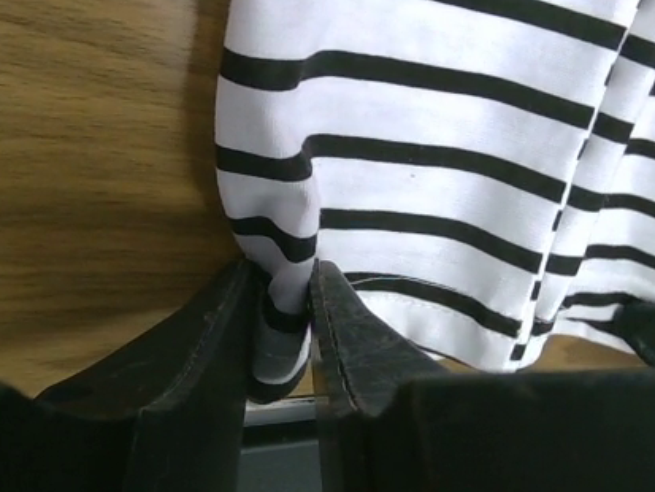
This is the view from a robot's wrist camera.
<question>What distance is pixel (509,327) from the camera at?
1. 18.1 cm
2. 36.7 cm</question>
<answer>1</answer>
<question>Between pixel (168,103) and pixel (527,111), what's the distance?
1. 39.0 cm
2. 18.3 cm
3. 8.6 cm
4. 83.0 cm</question>
<answer>3</answer>
<question>Pixel (262,367) further away than pixel (168,103)?
1. No
2. Yes</question>
<answer>2</answer>
<question>Looking at this photo, is pixel (246,148) farther from the camera than pixel (586,148)?
1. Yes
2. No</question>
<answer>2</answer>
<question>Tell me the distance between the camera and pixel (303,229).
1. 13.7 cm
2. 24.7 cm</question>
<answer>1</answer>
<question>Distance of pixel (527,111) from the lens?
1. 15.1 cm
2. 48.2 cm
3. 32.7 cm
4. 22.2 cm</question>
<answer>1</answer>
